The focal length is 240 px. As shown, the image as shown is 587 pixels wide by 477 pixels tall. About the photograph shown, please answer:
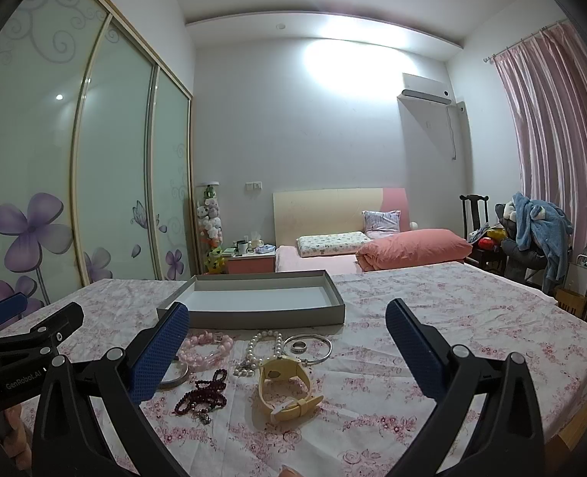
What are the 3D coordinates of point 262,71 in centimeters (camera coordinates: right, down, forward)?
(-35.4, -196.0, 226.0)

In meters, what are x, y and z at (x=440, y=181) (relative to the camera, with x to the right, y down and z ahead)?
(1.864, -0.708, 2.523)

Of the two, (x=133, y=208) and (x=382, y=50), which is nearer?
(x=133, y=208)

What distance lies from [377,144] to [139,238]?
2530 millimetres

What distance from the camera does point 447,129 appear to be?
2.45 metres

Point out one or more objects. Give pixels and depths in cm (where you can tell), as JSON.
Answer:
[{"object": "thin silver bangle", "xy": [311, 350]}, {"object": "shallow grey box", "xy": [250, 317], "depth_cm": 36.1}, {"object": "white pearl necklace", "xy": [263, 350]}, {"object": "yellow watch", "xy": [288, 388], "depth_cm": 22.9}, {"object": "dark red bead strand", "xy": [203, 395]}, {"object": "pink bead bracelet", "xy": [205, 350]}]

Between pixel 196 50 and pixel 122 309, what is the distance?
322.5 centimetres

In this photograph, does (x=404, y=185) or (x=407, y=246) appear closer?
(x=407, y=246)

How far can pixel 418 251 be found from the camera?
1.27 m

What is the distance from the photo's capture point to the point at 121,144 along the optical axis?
1.15 meters

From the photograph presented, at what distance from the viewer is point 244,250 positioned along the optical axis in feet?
7.42

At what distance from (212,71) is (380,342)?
309.9cm

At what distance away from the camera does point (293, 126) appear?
2.37 metres

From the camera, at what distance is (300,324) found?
1.202 ft

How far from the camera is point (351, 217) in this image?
2.43m

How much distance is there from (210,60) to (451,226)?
12.220 feet

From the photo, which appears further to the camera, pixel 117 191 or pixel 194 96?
pixel 194 96

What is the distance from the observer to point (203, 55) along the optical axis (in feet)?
7.13
